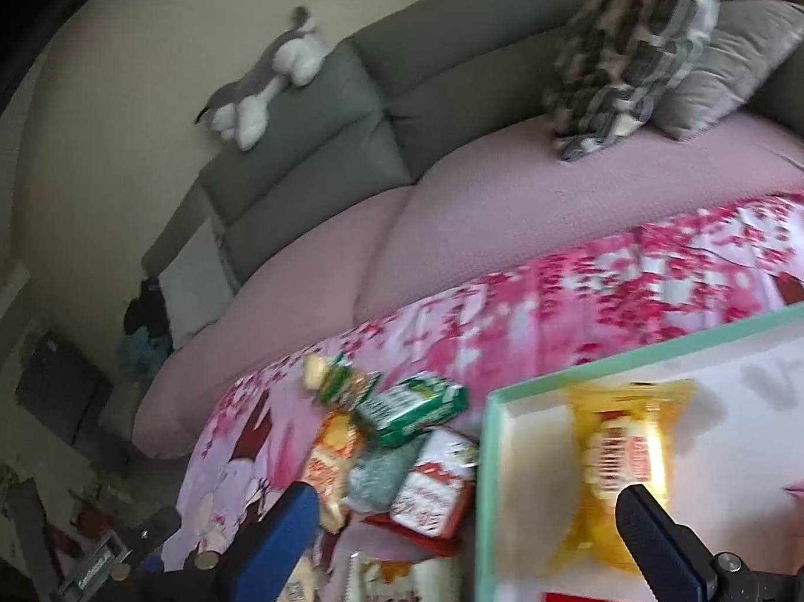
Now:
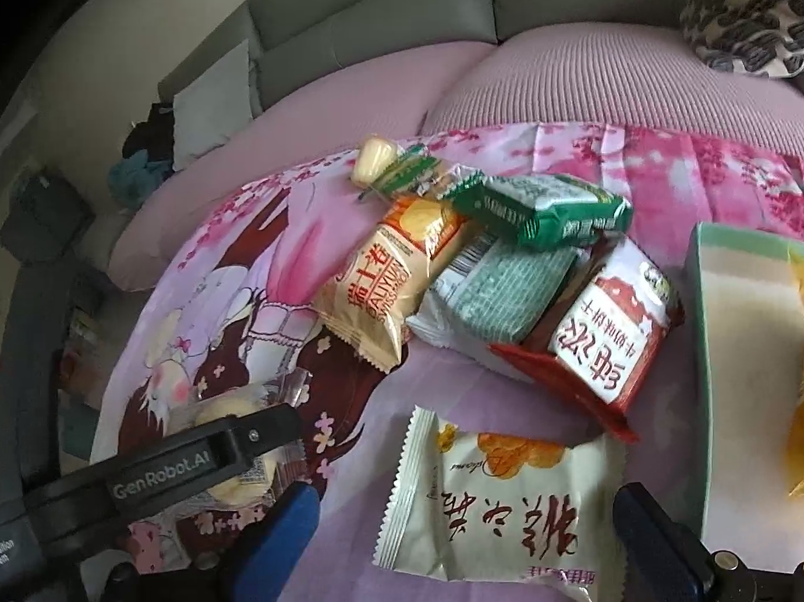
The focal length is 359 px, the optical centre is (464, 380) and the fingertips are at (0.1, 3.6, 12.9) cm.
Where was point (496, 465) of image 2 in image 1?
[385, 578]
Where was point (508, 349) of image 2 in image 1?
[374, 519]
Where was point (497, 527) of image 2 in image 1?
out of view
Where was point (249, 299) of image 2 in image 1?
[258, 486]
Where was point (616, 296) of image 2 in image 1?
[430, 473]
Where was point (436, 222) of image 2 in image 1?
[348, 433]
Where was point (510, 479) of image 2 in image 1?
[391, 584]
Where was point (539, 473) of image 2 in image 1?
[402, 579]
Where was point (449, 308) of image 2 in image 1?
[357, 492]
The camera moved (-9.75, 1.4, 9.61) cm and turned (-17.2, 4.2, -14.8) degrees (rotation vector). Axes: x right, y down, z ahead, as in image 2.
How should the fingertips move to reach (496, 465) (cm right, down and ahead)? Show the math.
Same point in image 1: (385, 578)
Lens distortion: too large to triangulate
Estimated depth ~ 12.2 cm
Right of the camera = (x - centre x) * depth / focal length = (496 - 464) * 12.2 / 359 = 1.1 cm
Down from the camera = (y - centre y) * depth / focal length = (465 - 380) * 12.2 / 359 = 2.9 cm
Offset = (right, down, depth) - fingertips = (1.1, 2.9, 12.2) - (0.1, 3.6, 12.9) = (1.0, -0.7, -0.7) cm
Would the fingertips close on that exact spot? yes
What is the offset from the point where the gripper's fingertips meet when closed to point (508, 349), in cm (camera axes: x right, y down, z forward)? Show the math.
Same point in image 1: (374, 519)
Lens distortion: too large to triangulate
Estimated depth ~ 11.8 cm
Right of the camera = (x - centre x) * depth / focal length = (508 - 464) * 11.8 / 359 = 1.4 cm
Down from the camera = (y - centre y) * depth / focal length = (349 - 380) * 11.8 / 359 = -1.0 cm
Offset = (right, down, depth) - fingertips = (1.4, -1.0, 11.8) - (0.1, 3.6, 12.9) = (1.3, -4.6, -1.1) cm
Would the fingertips close on that exact spot? no
